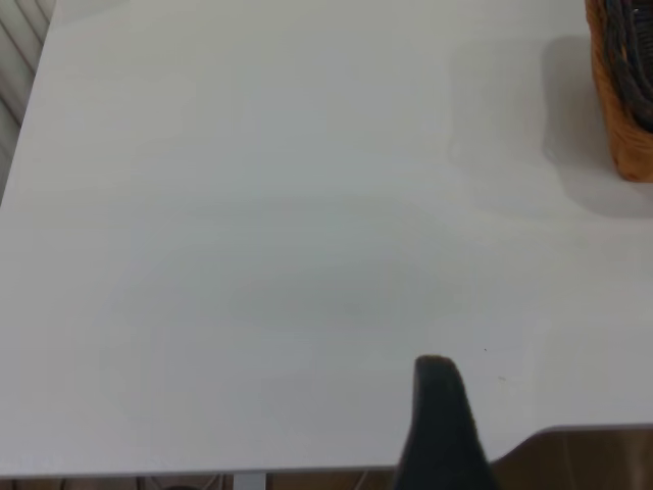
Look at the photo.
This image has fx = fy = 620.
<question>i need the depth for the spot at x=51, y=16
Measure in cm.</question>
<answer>That's 68.4 cm.</answer>
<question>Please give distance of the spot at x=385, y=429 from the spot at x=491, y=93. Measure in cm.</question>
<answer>Roughly 34.4 cm in a straight line.</answer>
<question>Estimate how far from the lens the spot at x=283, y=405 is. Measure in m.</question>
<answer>It's 0.477 m away.</answer>
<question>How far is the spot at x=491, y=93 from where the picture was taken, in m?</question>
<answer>0.615 m or so.</answer>
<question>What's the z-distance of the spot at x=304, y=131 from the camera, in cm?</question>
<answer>Roughly 59.9 cm.</answer>
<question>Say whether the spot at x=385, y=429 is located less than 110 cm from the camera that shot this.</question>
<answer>Yes.</answer>
